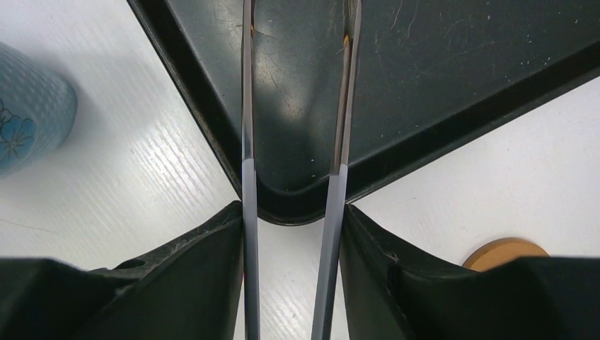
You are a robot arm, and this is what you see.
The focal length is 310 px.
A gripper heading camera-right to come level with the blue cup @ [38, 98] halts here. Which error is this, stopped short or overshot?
Overshot.
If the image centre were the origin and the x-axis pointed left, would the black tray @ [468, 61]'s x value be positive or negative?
Negative.
